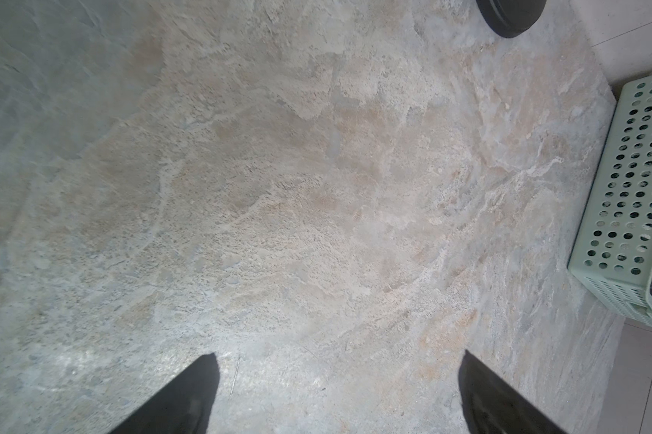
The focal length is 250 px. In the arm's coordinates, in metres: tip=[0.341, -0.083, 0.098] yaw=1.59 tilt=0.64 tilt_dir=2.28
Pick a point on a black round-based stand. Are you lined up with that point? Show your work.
Black round-based stand: pixel (512, 1)
Where the gripper would land if lowered vertically: (278, 287)
Error right in the image ≈ 0.217 m
Error up in the image ≈ 0.225 m
Image right, in the arm's axes = (cos(yaw), sin(yaw)) = (cos(1.59), sin(1.59)) = (-0.019, 1.000)
Image up, in the arm's axes = (-sin(yaw), cos(yaw)) = (-1.000, -0.019)
Move = error right × image right + error up × image up = 0.217 × (-0.019, 1.000) + 0.225 × (-1.000, -0.019) = (-0.229, 0.213) m
Target = tip + move = (0.341, -0.083) + (-0.229, 0.213) = (0.112, 0.130) m
Length of the move = √((-0.229)² + 0.213²) = 0.313 m
Lined up (within 0.02 m)? 0.313 ≥ 0.02, so no
